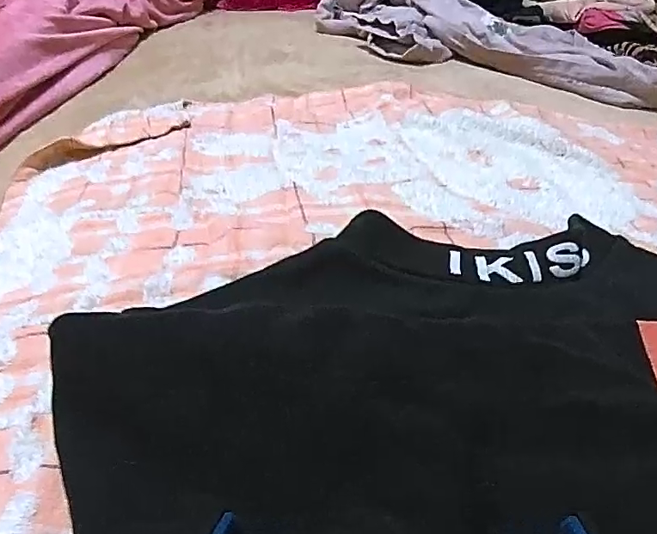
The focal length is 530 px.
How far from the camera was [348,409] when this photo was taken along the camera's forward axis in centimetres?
16.0

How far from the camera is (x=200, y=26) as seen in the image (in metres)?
1.17

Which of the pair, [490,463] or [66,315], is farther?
[66,315]

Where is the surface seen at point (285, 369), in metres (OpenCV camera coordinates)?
(-0.014, 0.033, 0.170)

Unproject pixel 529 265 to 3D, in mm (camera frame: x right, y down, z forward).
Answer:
(99, -3, 251)

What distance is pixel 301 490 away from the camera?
139 millimetres

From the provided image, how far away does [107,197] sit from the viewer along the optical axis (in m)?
0.35

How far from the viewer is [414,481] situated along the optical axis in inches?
5.57

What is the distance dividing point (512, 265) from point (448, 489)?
0.14 metres

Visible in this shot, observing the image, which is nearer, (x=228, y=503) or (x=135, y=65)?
(x=228, y=503)

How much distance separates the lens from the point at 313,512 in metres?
0.13

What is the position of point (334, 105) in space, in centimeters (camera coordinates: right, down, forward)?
(0.3, -16.8, 53.0)

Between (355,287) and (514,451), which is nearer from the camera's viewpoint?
(514,451)

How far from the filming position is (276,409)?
0.16 meters

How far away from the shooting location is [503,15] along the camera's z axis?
1577 millimetres

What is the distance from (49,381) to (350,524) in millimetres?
148

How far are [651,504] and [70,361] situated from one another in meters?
0.21

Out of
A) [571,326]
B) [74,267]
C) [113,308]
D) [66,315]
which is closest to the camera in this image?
[66,315]

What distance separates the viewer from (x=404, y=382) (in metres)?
0.17

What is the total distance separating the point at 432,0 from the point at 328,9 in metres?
0.23

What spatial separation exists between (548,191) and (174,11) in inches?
47.58

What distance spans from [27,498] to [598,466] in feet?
0.66

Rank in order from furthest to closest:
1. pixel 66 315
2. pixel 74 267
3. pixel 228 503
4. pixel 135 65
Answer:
1. pixel 135 65
2. pixel 74 267
3. pixel 66 315
4. pixel 228 503
